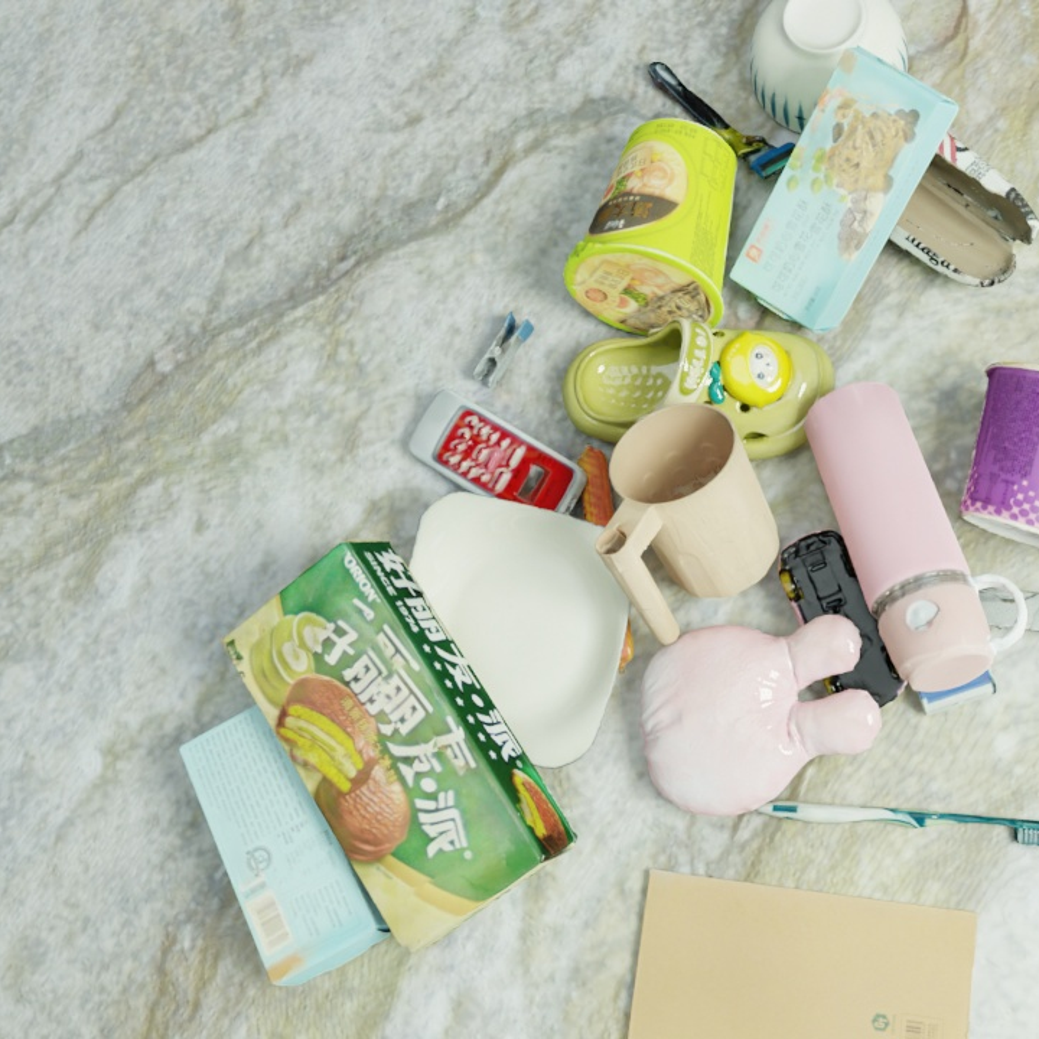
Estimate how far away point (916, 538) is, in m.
0.786
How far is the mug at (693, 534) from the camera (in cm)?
83.9
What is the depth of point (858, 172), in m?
0.862
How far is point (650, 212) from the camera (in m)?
0.865
